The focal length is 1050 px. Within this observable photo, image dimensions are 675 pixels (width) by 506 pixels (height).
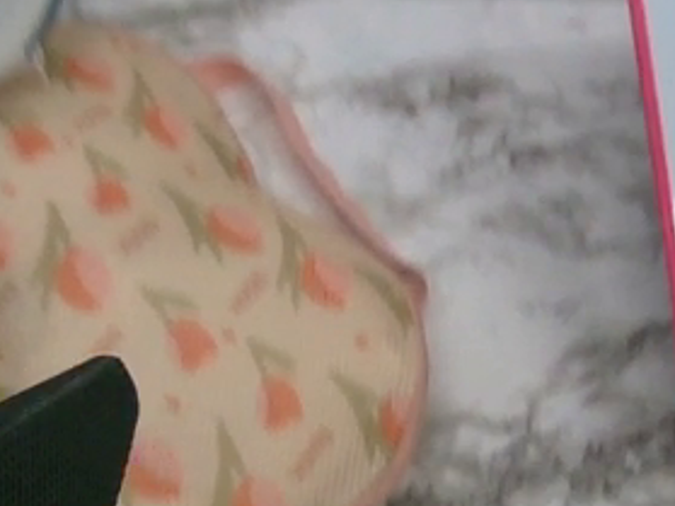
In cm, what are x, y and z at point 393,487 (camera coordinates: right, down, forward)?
(2.5, 9.8, 43.9)

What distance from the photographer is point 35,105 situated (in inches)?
19.90

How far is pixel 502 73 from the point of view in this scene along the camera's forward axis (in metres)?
0.609

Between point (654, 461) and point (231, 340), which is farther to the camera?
point (654, 461)

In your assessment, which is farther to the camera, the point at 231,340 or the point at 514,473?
the point at 514,473

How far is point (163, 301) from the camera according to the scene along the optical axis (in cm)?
45.5

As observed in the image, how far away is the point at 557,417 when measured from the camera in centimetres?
50.1

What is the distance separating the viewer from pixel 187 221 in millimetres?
479

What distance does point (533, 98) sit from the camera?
0.602 m

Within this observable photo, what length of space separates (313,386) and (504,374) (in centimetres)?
11.2

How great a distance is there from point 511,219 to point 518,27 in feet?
0.459

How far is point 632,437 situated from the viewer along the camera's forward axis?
49.7cm

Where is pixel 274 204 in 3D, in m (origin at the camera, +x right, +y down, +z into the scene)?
(-0.027, -0.023, 0.500)

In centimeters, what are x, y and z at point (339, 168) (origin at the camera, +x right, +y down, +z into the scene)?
(0.4, -4.5, 56.8)

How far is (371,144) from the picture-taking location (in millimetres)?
579

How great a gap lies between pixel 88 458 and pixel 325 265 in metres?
0.338

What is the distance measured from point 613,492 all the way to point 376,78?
0.874ft

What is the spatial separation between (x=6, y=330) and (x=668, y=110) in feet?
0.969

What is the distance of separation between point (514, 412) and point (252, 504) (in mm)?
141

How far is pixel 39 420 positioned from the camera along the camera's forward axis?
124mm
